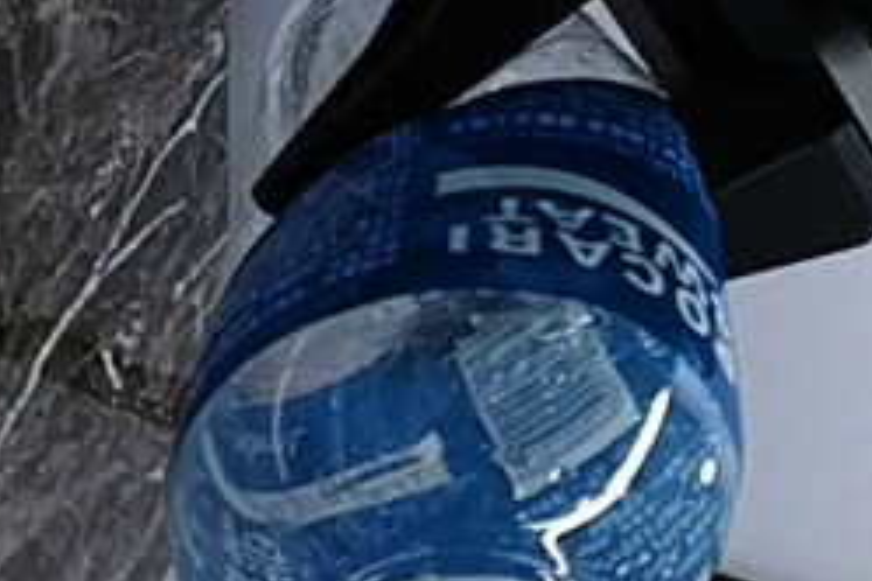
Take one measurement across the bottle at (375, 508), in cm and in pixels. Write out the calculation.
Actual size ≈ 5.9 cm
Opposite edges: (174, 477), (717, 563)
Size in the image = √((717 - 174)² + (563 - 477)²) = 550 px
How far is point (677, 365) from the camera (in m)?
0.118
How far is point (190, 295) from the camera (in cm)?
65.2
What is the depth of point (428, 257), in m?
0.122
